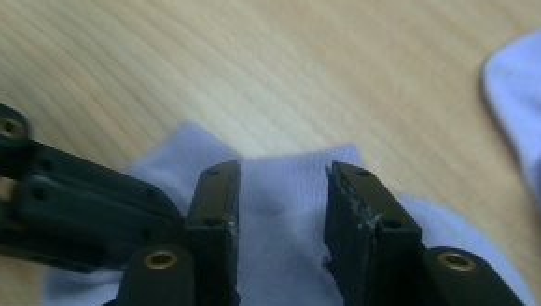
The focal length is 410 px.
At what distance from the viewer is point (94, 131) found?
13.8 centimetres

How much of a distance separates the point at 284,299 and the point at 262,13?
112 mm

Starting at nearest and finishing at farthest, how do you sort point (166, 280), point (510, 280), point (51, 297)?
point (166, 280), point (51, 297), point (510, 280)

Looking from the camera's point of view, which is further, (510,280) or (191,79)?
(191,79)

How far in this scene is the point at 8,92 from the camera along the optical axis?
0.143 m

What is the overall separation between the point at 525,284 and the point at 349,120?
73 millimetres

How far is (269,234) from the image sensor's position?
10.3cm

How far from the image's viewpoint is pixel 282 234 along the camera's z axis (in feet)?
0.337

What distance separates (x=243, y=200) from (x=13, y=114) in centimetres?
5.9

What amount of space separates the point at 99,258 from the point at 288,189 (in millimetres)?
51

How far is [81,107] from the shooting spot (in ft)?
0.466

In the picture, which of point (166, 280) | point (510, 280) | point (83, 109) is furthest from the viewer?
point (83, 109)

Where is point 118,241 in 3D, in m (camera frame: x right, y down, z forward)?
(-0.036, 0.021, 0.092)

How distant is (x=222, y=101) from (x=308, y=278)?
0.240ft

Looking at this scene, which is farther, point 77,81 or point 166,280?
point 77,81

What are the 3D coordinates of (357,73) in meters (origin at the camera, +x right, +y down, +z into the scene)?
(0.032, -0.029, 0.155)

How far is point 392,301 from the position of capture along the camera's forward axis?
73 mm

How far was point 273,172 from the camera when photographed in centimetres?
11.6

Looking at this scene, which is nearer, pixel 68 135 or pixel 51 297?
pixel 51 297

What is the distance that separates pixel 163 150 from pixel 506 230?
0.112 m

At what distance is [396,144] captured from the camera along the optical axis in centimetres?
14.2

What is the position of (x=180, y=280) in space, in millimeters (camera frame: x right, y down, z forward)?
(-14, 20, 62)

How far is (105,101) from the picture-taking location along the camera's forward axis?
0.471ft
